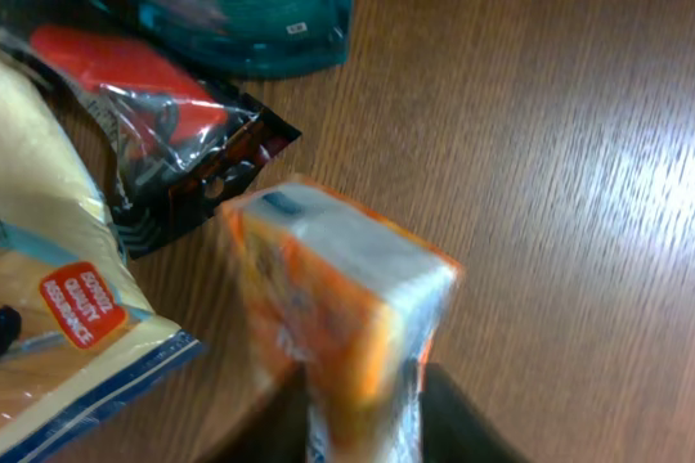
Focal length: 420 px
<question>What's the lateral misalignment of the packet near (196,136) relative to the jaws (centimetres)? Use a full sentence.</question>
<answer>Seen from the wrist camera, the packet near (196,136) is offset from the fingertips by 6.8cm left.</answer>
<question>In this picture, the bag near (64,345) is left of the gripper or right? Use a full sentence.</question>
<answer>In this image, the bag near (64,345) sits on the gripper's left.</answer>
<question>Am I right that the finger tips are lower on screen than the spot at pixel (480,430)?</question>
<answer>No.</answer>
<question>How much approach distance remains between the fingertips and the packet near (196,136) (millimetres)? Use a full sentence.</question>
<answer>In the gripper's forward direction, the gap from the tips to the packet near (196,136) measures 97mm.</answer>
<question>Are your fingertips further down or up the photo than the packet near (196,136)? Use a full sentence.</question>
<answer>In the photo, the fingertips appear further down.</answer>
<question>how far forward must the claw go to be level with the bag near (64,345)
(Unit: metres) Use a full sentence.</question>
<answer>Measured along the approach axis, the fingertips are short of the bag near (64,345) by 0.026m.</answer>
